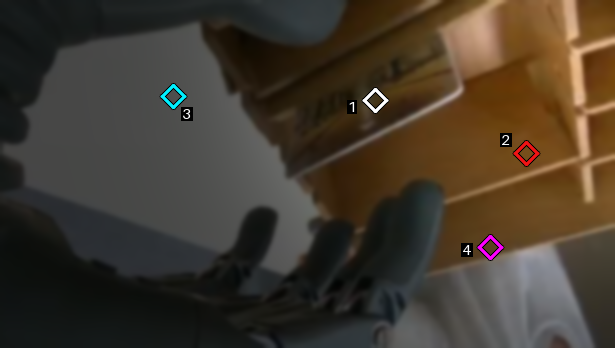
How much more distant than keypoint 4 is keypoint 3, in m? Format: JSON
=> {"value_m": 0.116}
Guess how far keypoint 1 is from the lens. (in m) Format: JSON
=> {"value_m": 0.133}
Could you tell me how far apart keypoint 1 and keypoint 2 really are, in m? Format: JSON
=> {"value_m": 0.078}
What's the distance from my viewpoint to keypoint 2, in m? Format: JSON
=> {"value_m": 0.175}
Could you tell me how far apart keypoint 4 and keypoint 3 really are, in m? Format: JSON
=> {"value_m": 0.214}
